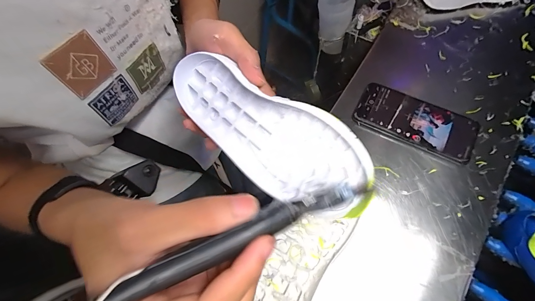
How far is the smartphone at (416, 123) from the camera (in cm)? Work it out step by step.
Edges: (358, 100), (475, 143)
Physical size across the line of sight ~ 17.7 cm
Size in pixels = sqrt((475 - 358)**2 + (143 - 100)**2) = 125 px
Focal length ~ 270 px
Depth = focal length * physical size / size in pixels = 270 * 17.7 / 125 = 38.2 cm
